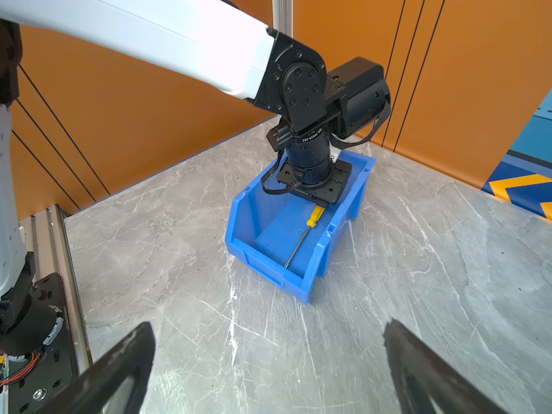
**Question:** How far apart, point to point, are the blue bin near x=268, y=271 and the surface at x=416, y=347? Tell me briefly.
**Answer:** Close to 28.4 centimetres.

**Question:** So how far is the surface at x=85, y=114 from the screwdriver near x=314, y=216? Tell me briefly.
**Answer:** 53.8 centimetres

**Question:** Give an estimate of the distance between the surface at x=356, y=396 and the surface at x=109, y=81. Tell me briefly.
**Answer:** I'd say 69.0 centimetres.

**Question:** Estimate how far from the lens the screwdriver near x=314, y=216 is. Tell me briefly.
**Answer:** 46.2 centimetres, roughly.

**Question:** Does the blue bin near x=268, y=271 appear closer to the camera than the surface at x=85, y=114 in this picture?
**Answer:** yes

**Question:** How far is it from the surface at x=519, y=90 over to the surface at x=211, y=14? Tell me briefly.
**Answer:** Straight line: 53.8 centimetres.

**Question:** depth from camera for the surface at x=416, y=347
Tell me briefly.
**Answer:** The surface at x=416, y=347 sits about 7.8 centimetres away.

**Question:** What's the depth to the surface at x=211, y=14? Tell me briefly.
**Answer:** Depth: 16.4 centimetres.

